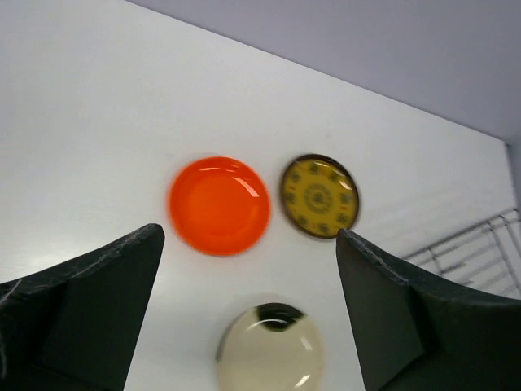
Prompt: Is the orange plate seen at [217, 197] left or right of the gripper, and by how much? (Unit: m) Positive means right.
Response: -0.061

